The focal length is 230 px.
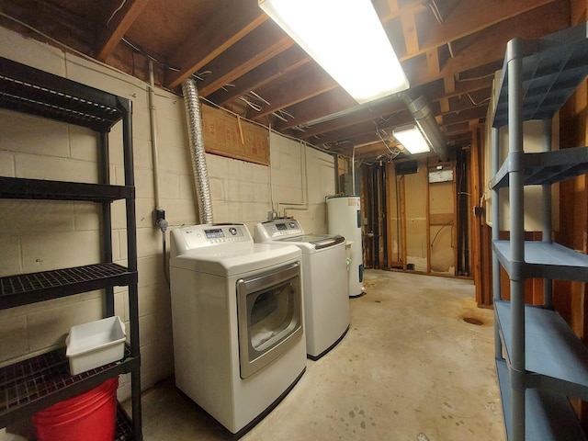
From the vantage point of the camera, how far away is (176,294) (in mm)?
1571

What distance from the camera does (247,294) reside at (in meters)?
1.29

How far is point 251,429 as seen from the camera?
1341 mm

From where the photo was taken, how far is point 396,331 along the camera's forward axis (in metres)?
2.41

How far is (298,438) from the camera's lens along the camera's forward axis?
50.1 inches

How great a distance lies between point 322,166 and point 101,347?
131 inches

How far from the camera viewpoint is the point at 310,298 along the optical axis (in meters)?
1.93

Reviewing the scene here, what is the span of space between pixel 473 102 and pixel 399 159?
2.45 meters

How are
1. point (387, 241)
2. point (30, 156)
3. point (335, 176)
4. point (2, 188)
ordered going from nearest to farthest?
1. point (2, 188)
2. point (30, 156)
3. point (335, 176)
4. point (387, 241)

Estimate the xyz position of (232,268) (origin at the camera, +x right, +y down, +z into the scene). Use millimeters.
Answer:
(-319, 252, 1223)

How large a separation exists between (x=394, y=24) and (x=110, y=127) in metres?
1.91

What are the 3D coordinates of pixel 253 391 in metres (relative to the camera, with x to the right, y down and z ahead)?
(-0.23, 0.98, 1.33)

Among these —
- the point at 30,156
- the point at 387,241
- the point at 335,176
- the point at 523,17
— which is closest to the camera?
the point at 30,156

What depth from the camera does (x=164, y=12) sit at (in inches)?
55.0

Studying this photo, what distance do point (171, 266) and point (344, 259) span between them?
1.53 m

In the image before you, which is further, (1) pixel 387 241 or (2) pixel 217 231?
(1) pixel 387 241

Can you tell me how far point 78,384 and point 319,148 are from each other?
139 inches

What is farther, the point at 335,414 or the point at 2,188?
the point at 335,414

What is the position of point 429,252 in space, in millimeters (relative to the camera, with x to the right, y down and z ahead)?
(2643, 618, 4562)

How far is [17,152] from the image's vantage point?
1.22 metres

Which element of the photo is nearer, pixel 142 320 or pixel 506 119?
pixel 506 119

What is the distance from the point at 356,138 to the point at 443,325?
2741 mm

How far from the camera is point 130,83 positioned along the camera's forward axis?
1628 millimetres
